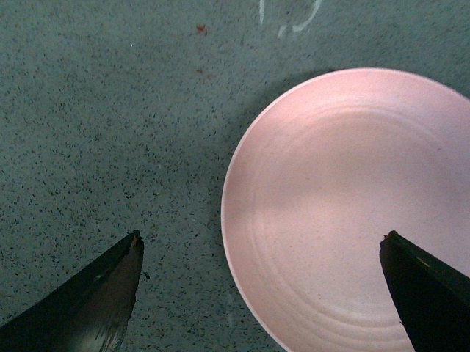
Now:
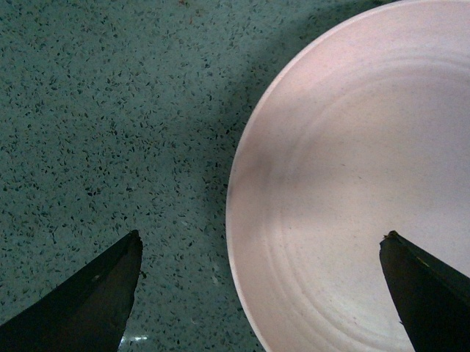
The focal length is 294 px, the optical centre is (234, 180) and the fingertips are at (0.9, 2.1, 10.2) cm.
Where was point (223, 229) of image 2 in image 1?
[220, 223]
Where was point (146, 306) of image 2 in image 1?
[161, 281]
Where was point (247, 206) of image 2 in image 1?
[237, 204]
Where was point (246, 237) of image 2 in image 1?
[236, 227]
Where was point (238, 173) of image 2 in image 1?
[230, 180]
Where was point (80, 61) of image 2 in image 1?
[128, 107]
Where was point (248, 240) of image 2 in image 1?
[238, 230]
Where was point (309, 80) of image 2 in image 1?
[282, 120]
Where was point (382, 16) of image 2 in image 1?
[332, 78]
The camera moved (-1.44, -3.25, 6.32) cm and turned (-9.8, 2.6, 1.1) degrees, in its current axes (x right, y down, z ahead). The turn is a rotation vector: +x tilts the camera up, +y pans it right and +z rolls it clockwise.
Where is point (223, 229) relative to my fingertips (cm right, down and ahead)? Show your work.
Same point in image 1: (220, 223)
Lens distortion: small
Without the rotation = (220, 223) rotated by (9.8, -2.6, -1.1) degrees = (207, 173)
Disparity in y = 173 - 229 = -56 px
Pixels from centre = 173 - 180 = -7 px
Depth = (focal length * move down - pixels from centre * move ahead) / disparity = (294 * (-3.25) - (-7) * 6.32) / (-56) = (-955.5 - (-44.24)) / (-56) = -911.26 / (-56) = 16.3 cm
Right of the camera = (x - centre x) * depth / focal length = (223 - 234) * 16.3 / 294 = -0.6 cm
Down from the camera = (y - centre y) * depth / focal length = (229 - 180) * 16.3 / 294 = 2.7 cm
From the fingertips = (right, down, depth) - fingertips = (-0.6, 2.7, 16.3) - (0.9, 2.1, 10.2) = (-1.5, 0.6, 6.1) cm
Between the fingers? no
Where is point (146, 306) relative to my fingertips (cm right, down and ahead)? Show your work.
Same point in image 1: (161, 281)
Lens distortion: small
Without the rotation = (161, 281) rotated by (9.8, -2.6, -1.1) degrees = (152, 230)
Disparity in y = 230 - 306 = -76 px
Pixels from centre = 230 - 180 = 50 px
Depth = (focal length * move down - pixels from centre * move ahead) / disparity = (294 * (-3.25) - 50 * 6.32) / (-76) = (-955.5 - 316) / (-76) = -1271.5 / (-76) = 16.7 cm
Right of the camera ≈ -5.1 cm
Down from the camera ≈ 7.3 cm
From the fingertips = (right, down, depth) - fingertips = (-5.1, 7.3, 16.7) - (0.9, 2.1, 10.2) = (-6.0, 5.2, 6.5) cm
Between the fingers? no
